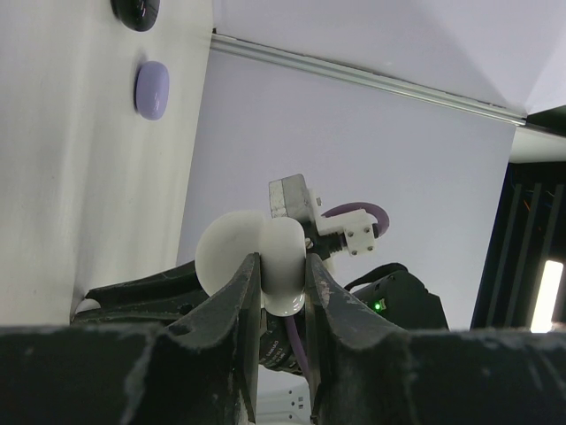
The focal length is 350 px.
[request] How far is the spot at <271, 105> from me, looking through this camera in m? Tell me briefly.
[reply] Somewhere near 0.899 meters.
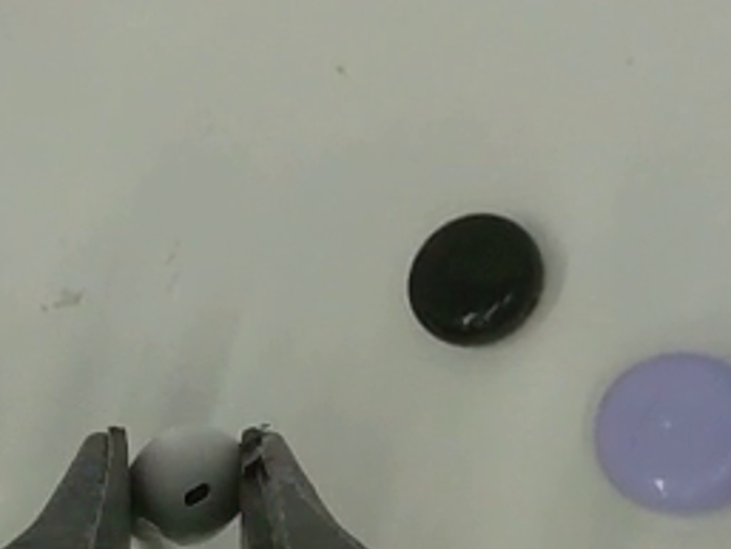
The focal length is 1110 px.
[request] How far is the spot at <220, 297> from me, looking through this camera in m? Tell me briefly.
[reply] Somewhere near 0.479 meters.
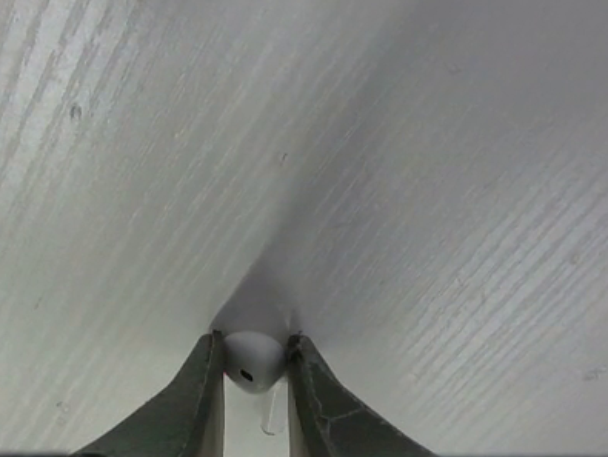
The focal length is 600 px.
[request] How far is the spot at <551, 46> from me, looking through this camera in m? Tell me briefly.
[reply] Somewhere near 0.122 meters.
